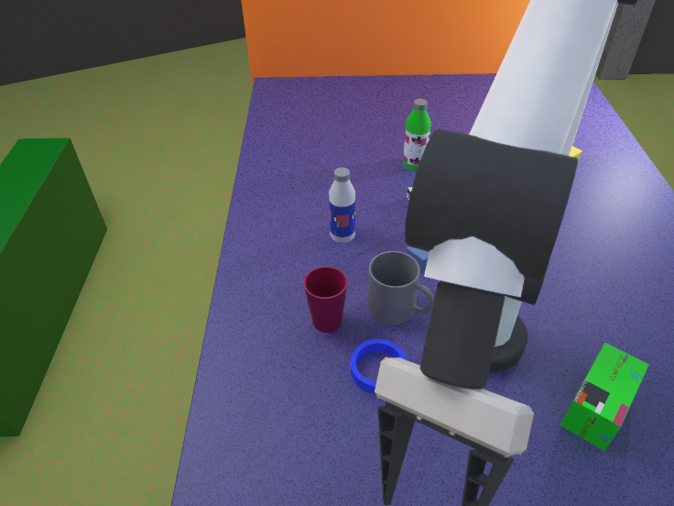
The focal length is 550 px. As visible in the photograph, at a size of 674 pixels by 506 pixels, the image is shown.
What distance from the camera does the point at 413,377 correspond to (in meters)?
0.472

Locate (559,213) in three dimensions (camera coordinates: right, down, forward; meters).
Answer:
(0.159, -0.029, 0.394)

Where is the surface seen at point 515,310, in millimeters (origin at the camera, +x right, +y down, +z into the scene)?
(278, 89, 858)

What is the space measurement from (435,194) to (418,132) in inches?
34.36

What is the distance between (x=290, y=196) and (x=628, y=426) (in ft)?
2.628

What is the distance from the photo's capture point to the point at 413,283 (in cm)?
93.6

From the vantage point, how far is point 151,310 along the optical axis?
1.838m

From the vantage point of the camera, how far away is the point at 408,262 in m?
0.988

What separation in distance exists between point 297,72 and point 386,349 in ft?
3.414

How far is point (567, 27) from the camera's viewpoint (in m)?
0.487

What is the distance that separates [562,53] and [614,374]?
0.547 meters

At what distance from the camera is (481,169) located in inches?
16.37

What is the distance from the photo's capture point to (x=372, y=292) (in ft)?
3.175

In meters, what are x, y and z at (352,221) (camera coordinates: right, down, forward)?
(0.031, -0.064, 1.123)

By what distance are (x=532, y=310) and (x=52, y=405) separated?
1347mm

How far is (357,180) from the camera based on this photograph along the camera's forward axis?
130.6 centimetres

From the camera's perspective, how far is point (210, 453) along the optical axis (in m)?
0.827

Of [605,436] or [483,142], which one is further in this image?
[605,436]

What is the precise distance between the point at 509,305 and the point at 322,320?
12.28 inches
